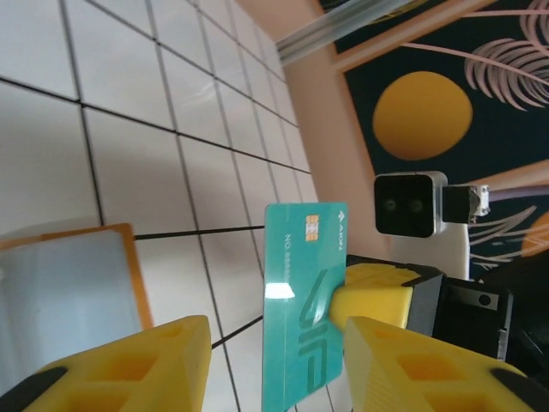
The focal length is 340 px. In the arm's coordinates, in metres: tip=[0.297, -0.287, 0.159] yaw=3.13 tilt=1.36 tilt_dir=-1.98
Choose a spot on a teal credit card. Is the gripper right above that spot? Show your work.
Teal credit card: pixel (305, 233)
Going straight down, the gripper lands at: (1, 380)
Offset right in the picture ≈ 0.025 m
Offset up in the picture ≈ 0.047 m
Picture right, in the arm's axes = (cos(yaw), sin(yaw)) = (cos(3.13), sin(3.13)) = (-1.000, 0.012)
Picture up, in the arm's axes = (-sin(yaw), cos(yaw)) = (-0.012, -1.000)
Move = offset right × picture right + offset up × picture up = 0.025 × (-1.000, 0.012) + 0.047 × (-0.012, -1.000) = (-0.026, -0.047) m
Goal = tip + move = (0.297, -0.287) + (-0.026, -0.047) = (0.271, -0.334) m
Distance to move = √((-0.026)² + (-0.047)²) = 0.054 m
Lined up (within 0.02 m)? 0.054 ≥ 0.02, so no
